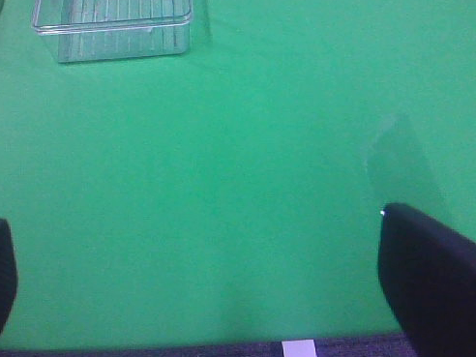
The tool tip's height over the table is 20.7 cm.
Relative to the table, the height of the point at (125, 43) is 2.1 cm.
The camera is 32.4 cm above the table.
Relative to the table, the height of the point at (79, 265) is 0.0 cm.
